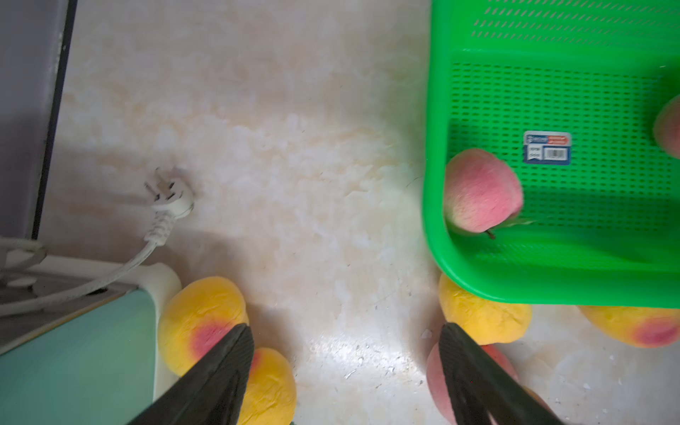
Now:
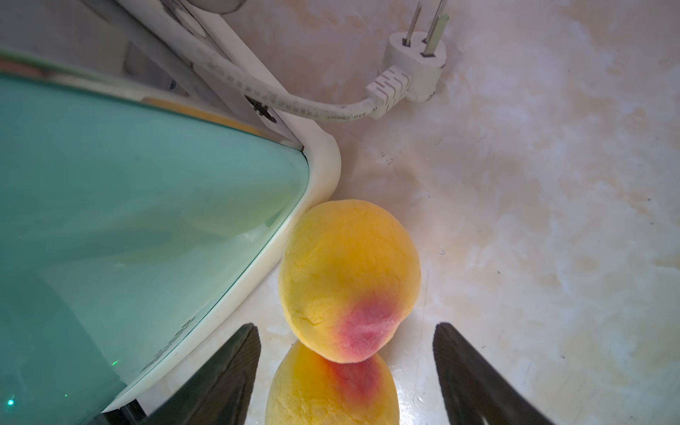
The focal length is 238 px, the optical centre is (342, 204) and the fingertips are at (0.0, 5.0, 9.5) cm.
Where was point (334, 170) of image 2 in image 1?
[170, 278]
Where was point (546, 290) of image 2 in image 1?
[318, 242]
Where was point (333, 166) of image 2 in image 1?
[167, 277]
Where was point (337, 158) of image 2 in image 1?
[168, 271]
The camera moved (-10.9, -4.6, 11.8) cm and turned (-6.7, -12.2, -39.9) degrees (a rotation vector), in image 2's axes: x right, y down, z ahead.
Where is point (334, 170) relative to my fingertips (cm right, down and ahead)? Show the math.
In image 1: (170, 278)
Lens distortion: small
With the camera's turn undone = (170, 278) rotated by (6.7, 12.2, 39.9) degrees = (237, 148)
Parallax in x = 237 − 334 = -97 px
Pixels from centre = 237 − 342 = -105 px
Depth = (focal length × move right − pixels from centre × move ahead) / parallax = (238 × (-10.9) − (-105) × 11.8) / (-97) = (-2594.2 − (-1239)) / (-97) = -1355.2 / (-97) = 14.0 cm
Right of the camera = (x − centre x) × depth / focal length = (334 − 342) × 14.0 / 238 = -0.5 cm
Down from the camera = (y − centre y) × depth / focal length = (170 − 204) × 14.0 / 238 = -2.0 cm
From the fingertips = (right, down, depth) − fingertips = (-0.5, -2.0, 14.0) − (0.0, 5.0, 9.5) = (-0.5, -7.0, 4.5) cm
Between the fingers? no
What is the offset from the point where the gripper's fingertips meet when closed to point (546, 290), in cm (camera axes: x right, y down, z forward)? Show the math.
In image 1: (318, 242)
Lens distortion: small
With the camera's turn undone = (318, 242) rotated by (6.7, 12.2, 39.9) degrees = (356, 209)
Parallax in x = 356 − 546 = -190 px
Pixels from centre = 356 − 342 = 14 px
Depth = (focal length × move right − pixels from centre × move ahead) / parallax = (238 × (-10.9) − 14 × 11.8) / (-190) = (-2594.2 − 165.2) / (-190) = -2759.4 / (-190) = 14.5 cm
Right of the camera ≈ 12.5 cm
Down from the camera ≈ 4.9 cm
From the fingertips = (right, down, depth) − fingertips = (12.5, 4.9, 14.5) − (0.0, 5.0, 9.5) = (12.5, -0.1, 5.0) cm
Between the fingers? no
